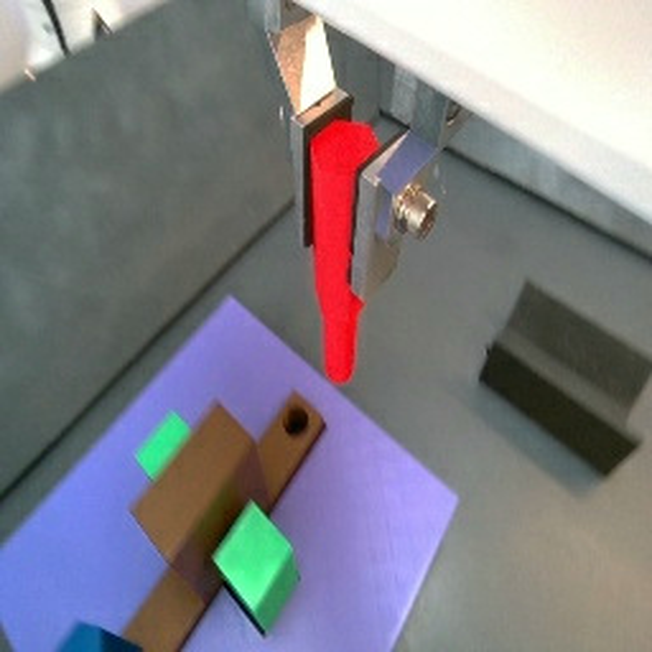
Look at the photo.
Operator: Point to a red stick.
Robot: (340, 243)
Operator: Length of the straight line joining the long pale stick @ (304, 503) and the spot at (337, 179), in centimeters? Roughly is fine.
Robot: not visible
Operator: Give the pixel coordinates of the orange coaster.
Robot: not in the image
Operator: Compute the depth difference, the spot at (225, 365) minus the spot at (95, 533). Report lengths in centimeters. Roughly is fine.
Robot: 6
